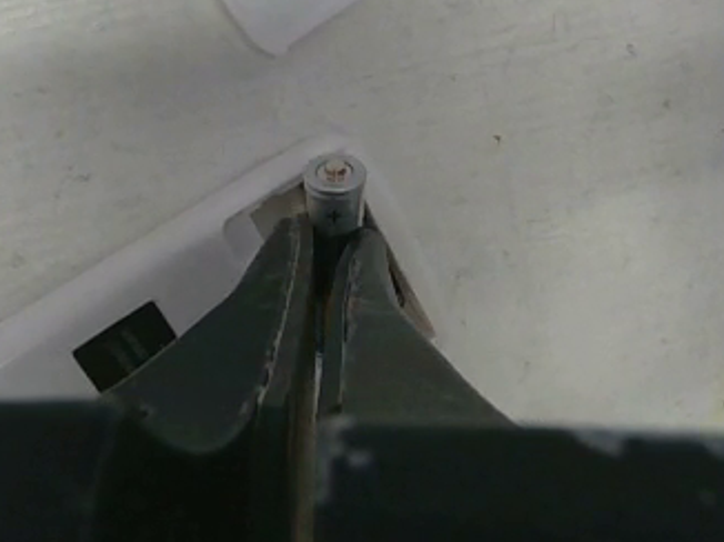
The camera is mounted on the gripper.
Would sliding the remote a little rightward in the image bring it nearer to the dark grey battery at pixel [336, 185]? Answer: Yes
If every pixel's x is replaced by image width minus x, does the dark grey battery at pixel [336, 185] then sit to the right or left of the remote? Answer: Left
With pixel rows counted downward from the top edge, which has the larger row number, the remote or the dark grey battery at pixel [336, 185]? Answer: The remote
